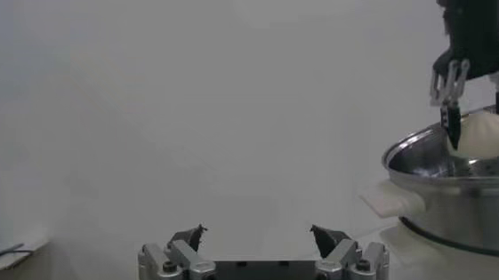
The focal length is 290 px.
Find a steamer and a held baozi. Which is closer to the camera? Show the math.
Steamer: at (463, 191), depth ≈ 26.2 cm
Held baozi: at (490, 133), depth ≈ 34.2 cm
Depths: 26.2 < 34.2
Answer: steamer
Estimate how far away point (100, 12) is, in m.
0.564
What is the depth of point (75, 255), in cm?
66.8
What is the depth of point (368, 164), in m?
0.619
